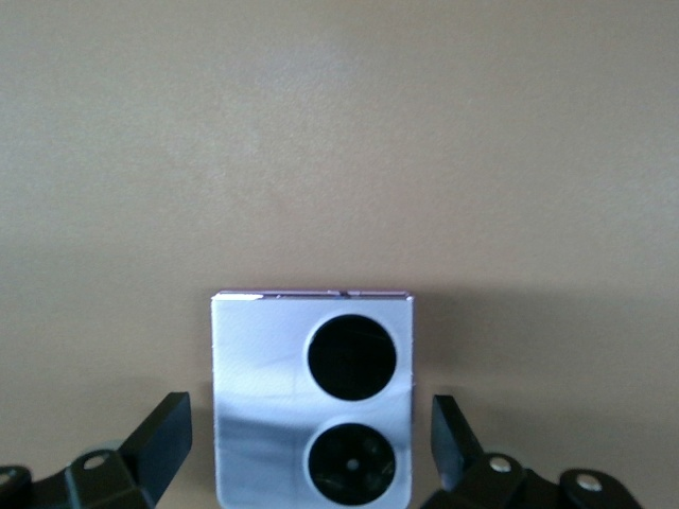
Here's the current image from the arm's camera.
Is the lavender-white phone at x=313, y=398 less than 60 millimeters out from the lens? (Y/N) N
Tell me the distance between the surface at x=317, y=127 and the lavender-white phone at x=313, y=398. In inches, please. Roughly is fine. about 4 inches
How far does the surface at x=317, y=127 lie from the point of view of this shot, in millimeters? about 161 millimeters
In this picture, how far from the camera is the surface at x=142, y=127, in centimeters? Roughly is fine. about 16 centimeters
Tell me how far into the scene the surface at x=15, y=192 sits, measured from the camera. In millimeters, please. about 166 millimeters
